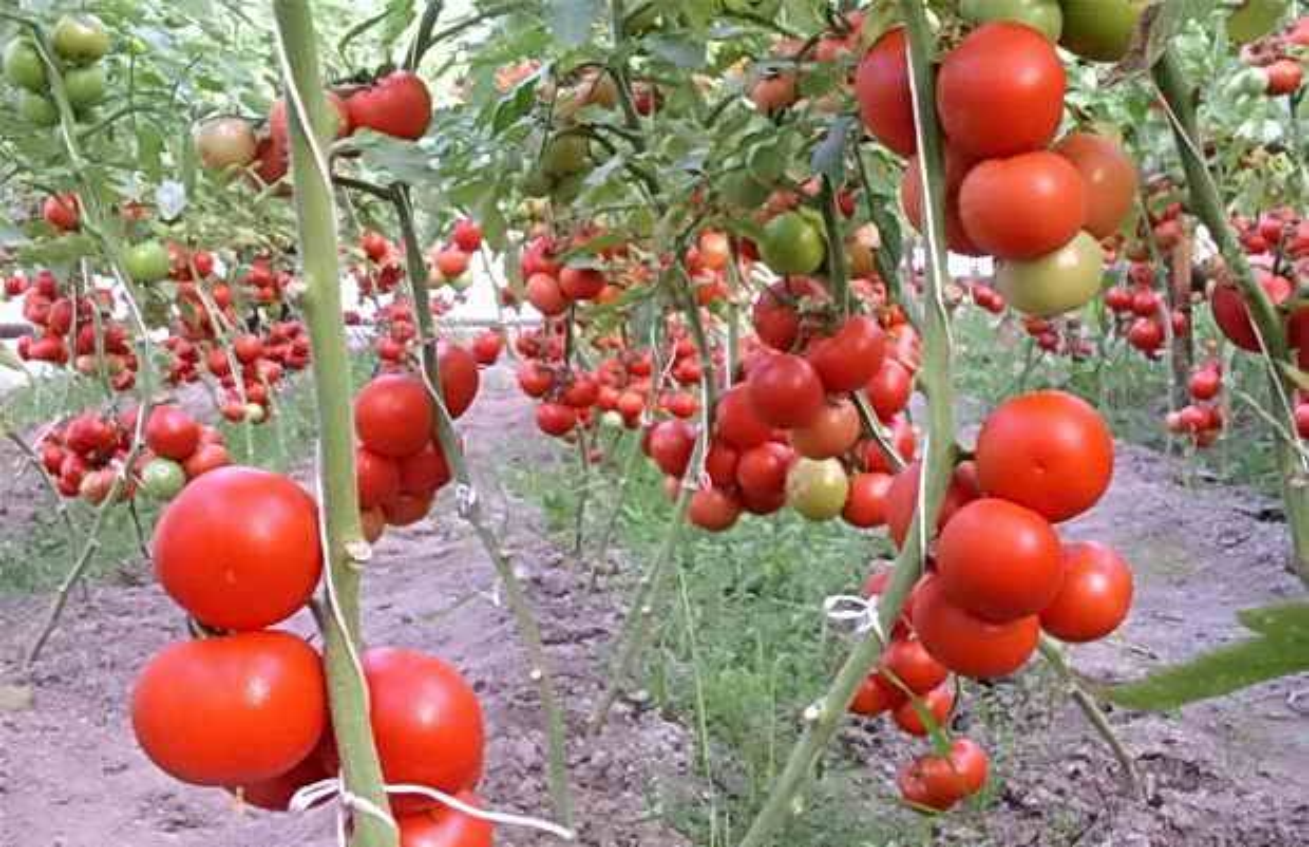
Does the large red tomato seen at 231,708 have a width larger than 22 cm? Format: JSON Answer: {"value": false}
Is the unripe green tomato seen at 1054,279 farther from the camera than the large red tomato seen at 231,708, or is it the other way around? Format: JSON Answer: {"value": "unripe green tomato"}
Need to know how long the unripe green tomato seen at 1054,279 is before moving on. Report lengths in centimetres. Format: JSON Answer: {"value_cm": 5.7}
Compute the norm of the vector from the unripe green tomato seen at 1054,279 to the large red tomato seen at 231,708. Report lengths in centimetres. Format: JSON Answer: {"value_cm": 49.7}
